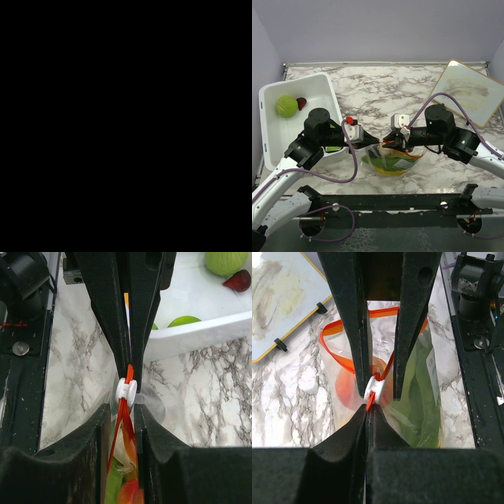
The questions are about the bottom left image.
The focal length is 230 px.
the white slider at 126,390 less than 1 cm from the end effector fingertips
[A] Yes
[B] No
B
